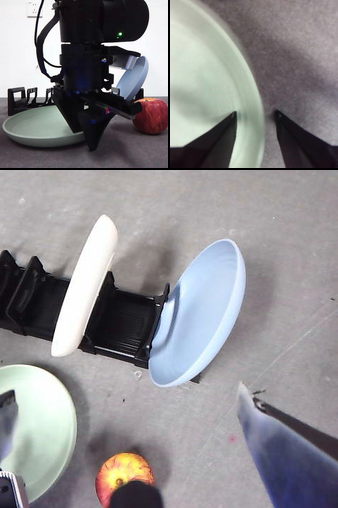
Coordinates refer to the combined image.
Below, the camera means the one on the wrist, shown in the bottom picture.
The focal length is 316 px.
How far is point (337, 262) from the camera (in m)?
0.497
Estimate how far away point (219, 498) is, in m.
0.405
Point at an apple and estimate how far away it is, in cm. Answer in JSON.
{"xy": [122, 473], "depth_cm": 37.1}
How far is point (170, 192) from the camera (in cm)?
60.3
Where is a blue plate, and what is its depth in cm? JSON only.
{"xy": [199, 311], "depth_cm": 43.0}
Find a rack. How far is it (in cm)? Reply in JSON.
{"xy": [27, 296], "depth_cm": 53.1}
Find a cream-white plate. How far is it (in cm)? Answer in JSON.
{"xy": [87, 286], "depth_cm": 34.1}
